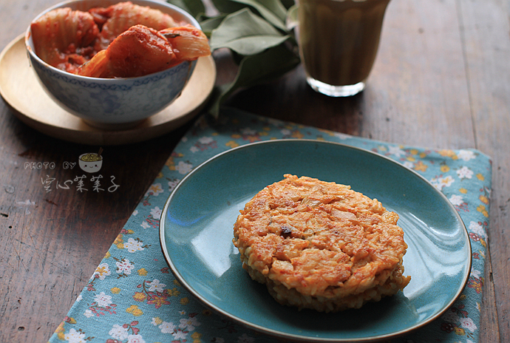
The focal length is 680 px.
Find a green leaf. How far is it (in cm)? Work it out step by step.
Location: (256, 72)
Edges: (209, 109), (291, 51)
Span in the image = √((291 − 209)² + (109 − 51)²) = 100 px
True span ≈ 7.6 cm
Distance from the camera = focal length × true span ÷ span in the image = 680 × 7.6 ÷ 100 = 51.7 cm
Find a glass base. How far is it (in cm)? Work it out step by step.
Location: (335, 88)
Edges: (308, 83), (364, 89)
Span in the image = √((364 − 308)² + (89 − 83)²) = 56 px
True span ≈ 4.4 cm
Distance from the camera = focal length × true span ÷ span in the image = 680 × 4.4 ÷ 56 = 53.4 cm
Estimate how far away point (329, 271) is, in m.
0.345
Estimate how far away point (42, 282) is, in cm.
37.6
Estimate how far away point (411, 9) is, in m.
0.664
